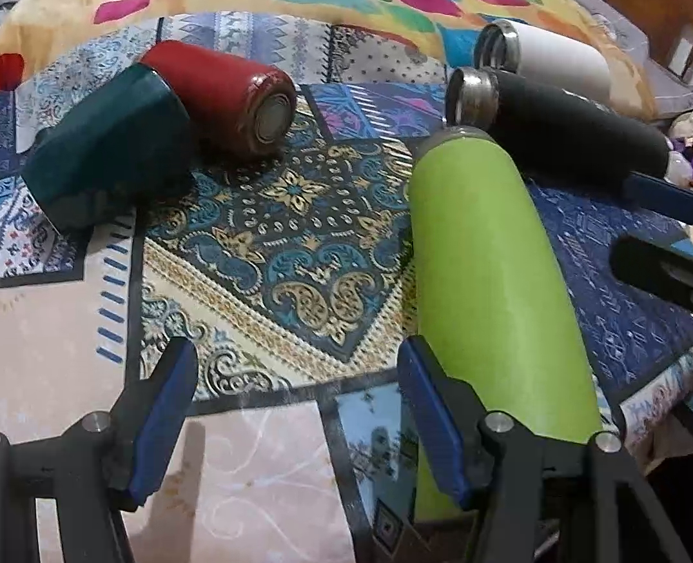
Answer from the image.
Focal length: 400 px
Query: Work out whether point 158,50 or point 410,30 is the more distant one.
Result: Point 410,30
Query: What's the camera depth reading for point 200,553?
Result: About 11.0 centimetres
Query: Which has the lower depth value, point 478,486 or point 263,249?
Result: Point 478,486
